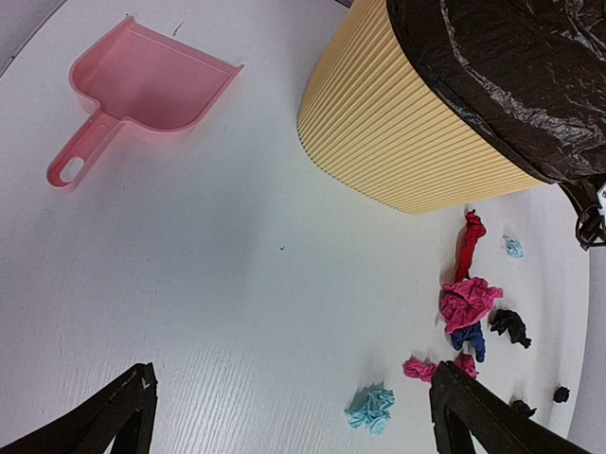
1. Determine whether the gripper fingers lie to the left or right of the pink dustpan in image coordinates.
right
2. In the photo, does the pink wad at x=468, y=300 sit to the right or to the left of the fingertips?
right
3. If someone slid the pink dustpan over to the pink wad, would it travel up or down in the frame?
down
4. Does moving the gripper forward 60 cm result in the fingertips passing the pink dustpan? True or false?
True
